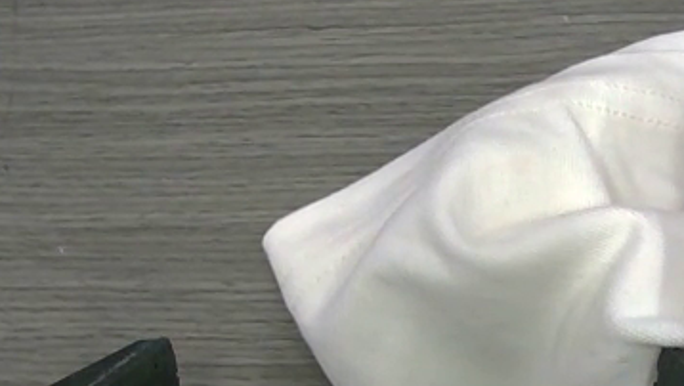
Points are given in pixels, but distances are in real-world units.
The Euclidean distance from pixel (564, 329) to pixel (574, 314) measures 0.4 cm.
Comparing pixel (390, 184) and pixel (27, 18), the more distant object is pixel (27, 18).
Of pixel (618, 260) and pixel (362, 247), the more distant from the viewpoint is pixel (362, 247).
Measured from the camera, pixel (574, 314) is 14.4 cm away.
